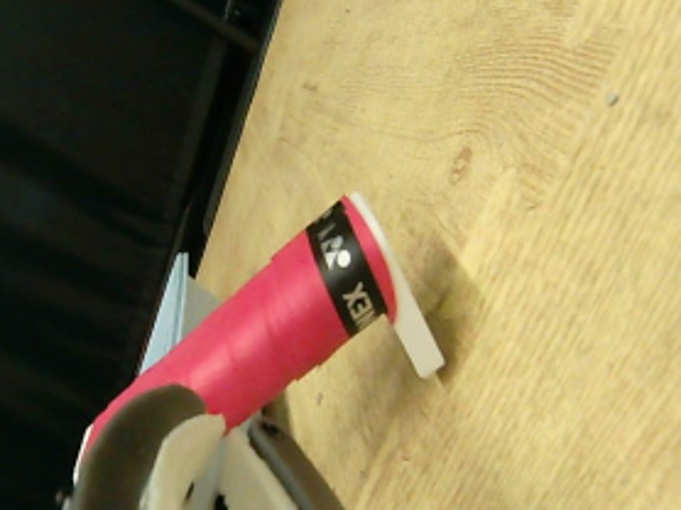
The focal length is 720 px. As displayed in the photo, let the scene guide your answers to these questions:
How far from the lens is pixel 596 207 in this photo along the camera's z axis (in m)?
0.128

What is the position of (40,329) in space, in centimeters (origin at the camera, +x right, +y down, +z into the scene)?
(-28.2, 7.1, 65.5)

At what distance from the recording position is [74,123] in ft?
2.068

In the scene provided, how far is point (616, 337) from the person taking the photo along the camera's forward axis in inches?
4.44

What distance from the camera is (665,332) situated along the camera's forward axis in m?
0.105

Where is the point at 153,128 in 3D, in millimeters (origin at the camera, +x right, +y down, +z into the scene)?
(-168, -115, 650)

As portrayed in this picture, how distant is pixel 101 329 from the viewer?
67.1cm

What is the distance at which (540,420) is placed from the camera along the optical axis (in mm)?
122

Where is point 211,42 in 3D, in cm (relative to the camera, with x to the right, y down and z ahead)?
(-11.2, -18.7, 64.5)

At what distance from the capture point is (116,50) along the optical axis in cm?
62.7

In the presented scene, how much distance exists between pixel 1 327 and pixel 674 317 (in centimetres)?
65.2

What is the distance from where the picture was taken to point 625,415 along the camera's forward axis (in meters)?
0.106

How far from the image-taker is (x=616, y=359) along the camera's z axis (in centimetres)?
11.1
